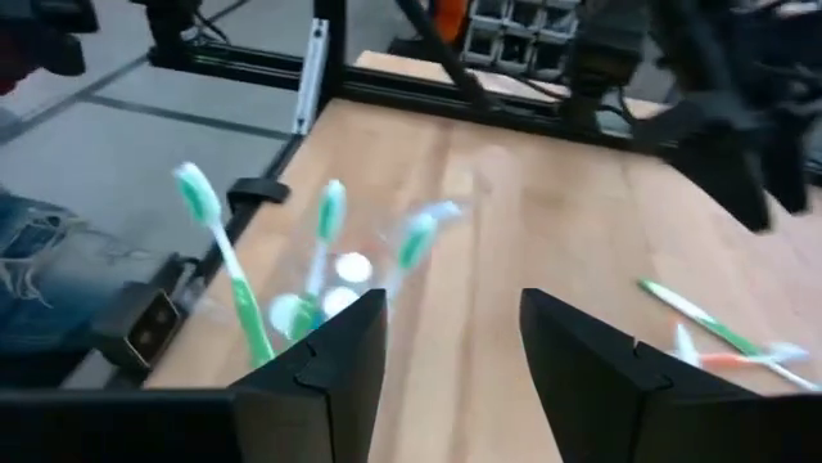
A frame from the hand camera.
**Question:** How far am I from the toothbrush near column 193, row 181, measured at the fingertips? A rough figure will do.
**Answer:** Approx. 16 centimeters.

